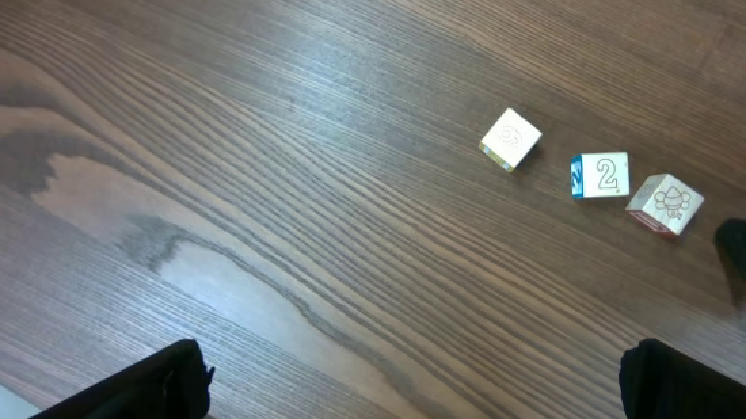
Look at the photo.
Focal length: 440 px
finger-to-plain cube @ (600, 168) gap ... 238 millimeters
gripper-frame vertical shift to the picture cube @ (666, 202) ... down: 51 millimeters
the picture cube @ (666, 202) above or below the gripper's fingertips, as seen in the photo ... above
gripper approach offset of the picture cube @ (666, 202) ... 189 millimeters
